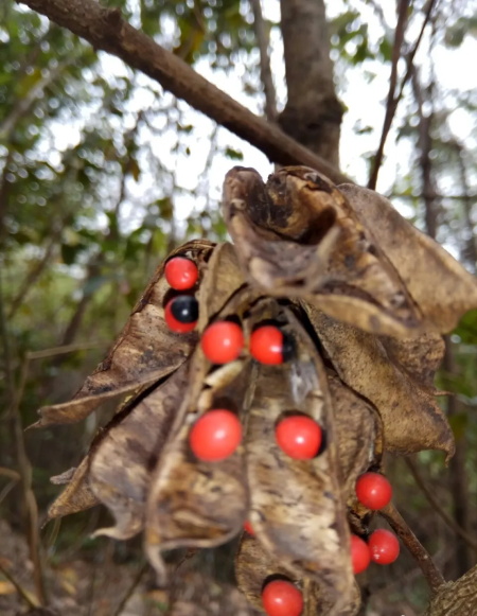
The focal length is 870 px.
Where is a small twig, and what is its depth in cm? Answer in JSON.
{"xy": [413, 546], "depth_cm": 11.3}
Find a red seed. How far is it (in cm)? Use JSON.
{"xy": [215, 435], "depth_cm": 9.0}
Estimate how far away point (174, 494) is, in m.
0.091
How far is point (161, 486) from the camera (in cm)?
9.1
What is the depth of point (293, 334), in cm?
10.0
